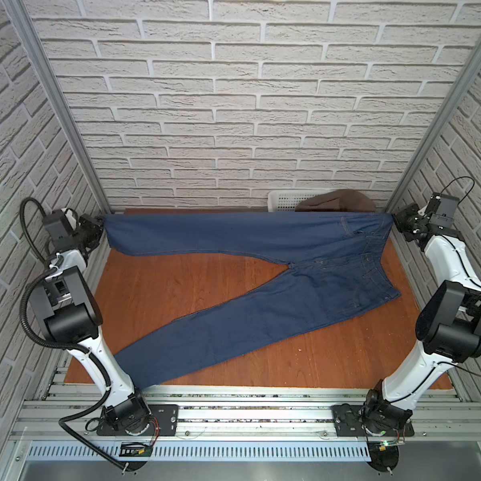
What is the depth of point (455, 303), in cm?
50.5
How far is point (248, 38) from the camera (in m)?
0.782
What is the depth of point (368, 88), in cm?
89.0
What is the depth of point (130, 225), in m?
0.945
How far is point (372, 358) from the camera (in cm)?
87.5
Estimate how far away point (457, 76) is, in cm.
85.9
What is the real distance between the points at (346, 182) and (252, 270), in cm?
53.1
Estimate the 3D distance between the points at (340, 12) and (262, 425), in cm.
107.9
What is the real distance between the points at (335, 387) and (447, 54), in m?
0.991
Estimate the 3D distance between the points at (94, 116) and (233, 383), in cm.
94.2
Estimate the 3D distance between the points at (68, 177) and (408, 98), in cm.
113.8
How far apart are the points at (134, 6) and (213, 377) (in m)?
1.003
